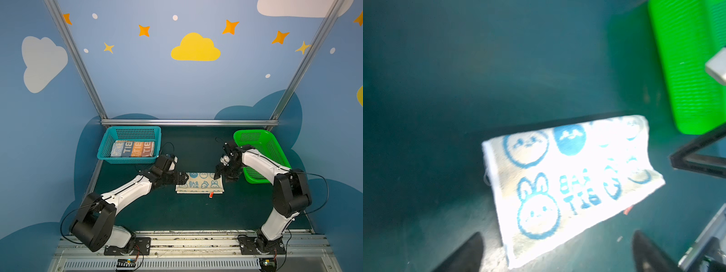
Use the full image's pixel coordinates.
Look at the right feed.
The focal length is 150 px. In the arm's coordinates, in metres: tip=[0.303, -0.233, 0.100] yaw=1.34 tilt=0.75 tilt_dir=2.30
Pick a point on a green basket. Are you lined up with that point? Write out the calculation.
Green basket: pixel (691, 70)
Spot straight below the gripper: (522, 200)
Error right in the picture ≈ 0.298 m
Error up in the picture ≈ 0.194 m
Picture right, in the arm's axes = (cos(yaw), sin(yaw)) = (cos(1.34), sin(1.34)) = (0.229, 0.973)
Picture up, in the arm's axes = (-sin(yaw), cos(yaw)) = (-0.973, 0.229)
Move = error right × picture right + error up × picture up = 0.298 × (0.229, 0.973) + 0.194 × (-0.973, 0.229) = (-0.121, 0.334) m
New position = tip + move = (0.303, -0.233) + (-0.121, 0.334) = (0.182, 0.101) m
Distance to move = √((-0.121)² + 0.334²) = 0.355 m
Lined up (within 0.02 m)? 0.355 ≥ 0.02, so no
